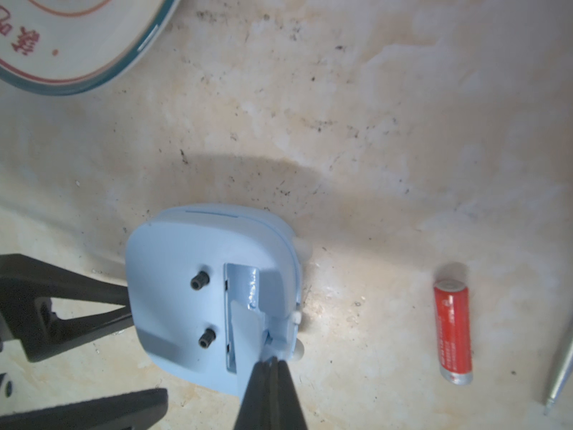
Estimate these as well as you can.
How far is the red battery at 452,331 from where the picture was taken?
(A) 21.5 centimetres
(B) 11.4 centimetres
(B) 11.4 centimetres
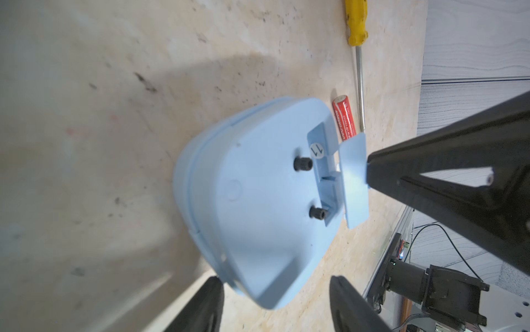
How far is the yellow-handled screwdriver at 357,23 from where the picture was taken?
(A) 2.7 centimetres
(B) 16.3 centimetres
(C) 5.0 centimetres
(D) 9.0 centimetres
(B) 16.3 centimetres
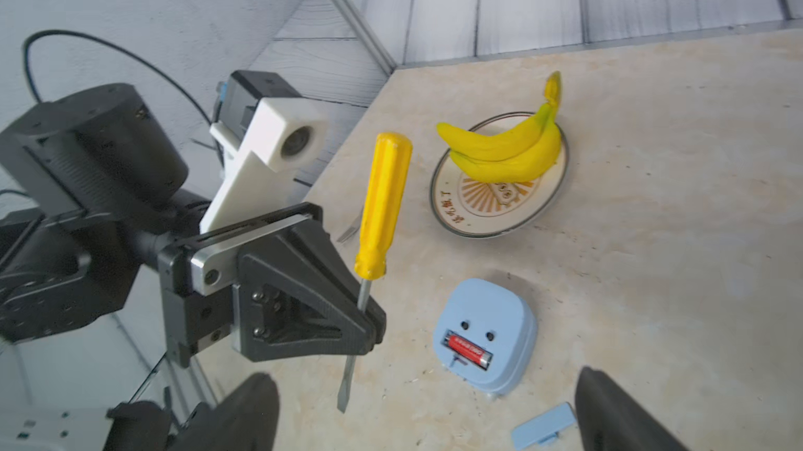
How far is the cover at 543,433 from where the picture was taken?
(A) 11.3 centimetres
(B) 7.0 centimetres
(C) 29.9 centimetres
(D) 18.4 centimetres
(C) 29.9 centimetres
